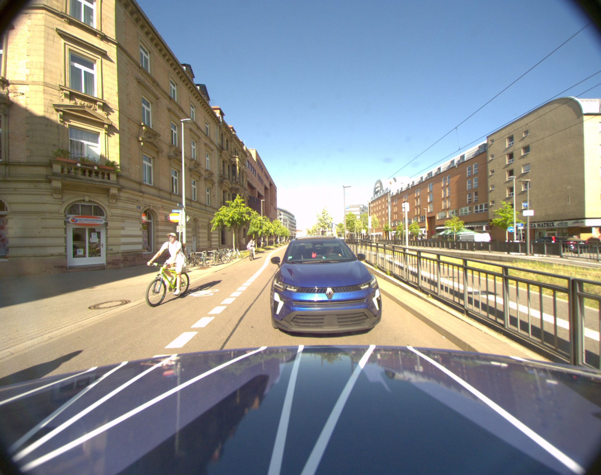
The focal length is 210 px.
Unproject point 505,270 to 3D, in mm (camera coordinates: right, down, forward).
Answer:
(9575, 1422, 9900)

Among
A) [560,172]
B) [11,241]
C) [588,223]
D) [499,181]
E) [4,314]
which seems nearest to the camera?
[4,314]

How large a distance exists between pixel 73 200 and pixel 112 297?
25.0 ft

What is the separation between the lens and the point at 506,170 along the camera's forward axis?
34692 millimetres

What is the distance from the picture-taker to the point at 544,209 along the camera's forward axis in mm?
29381

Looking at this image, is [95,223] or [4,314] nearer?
[4,314]

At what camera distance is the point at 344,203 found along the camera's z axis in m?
14.4

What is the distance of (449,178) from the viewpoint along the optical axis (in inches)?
2055

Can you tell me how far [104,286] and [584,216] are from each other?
45.1 metres

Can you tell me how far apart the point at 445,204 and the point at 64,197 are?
6509 centimetres

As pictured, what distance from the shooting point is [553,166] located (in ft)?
92.6

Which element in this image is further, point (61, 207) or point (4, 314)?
point (61, 207)

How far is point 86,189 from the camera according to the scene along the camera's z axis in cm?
1077

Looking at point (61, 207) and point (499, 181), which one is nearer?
point (61, 207)

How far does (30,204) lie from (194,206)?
1058 cm

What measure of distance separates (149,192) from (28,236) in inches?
231

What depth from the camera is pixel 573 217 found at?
1031 inches

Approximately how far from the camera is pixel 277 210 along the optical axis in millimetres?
79656

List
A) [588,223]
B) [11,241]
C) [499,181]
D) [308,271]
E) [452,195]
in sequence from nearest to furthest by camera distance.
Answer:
[308,271] → [11,241] → [588,223] → [499,181] → [452,195]

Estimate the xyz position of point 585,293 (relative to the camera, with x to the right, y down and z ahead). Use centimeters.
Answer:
(803, 152, 597)

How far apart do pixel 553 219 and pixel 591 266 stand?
93.6 feet

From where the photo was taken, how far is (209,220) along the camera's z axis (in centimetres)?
2303

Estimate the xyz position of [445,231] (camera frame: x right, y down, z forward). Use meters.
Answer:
(29.96, -1.72, 43.97)
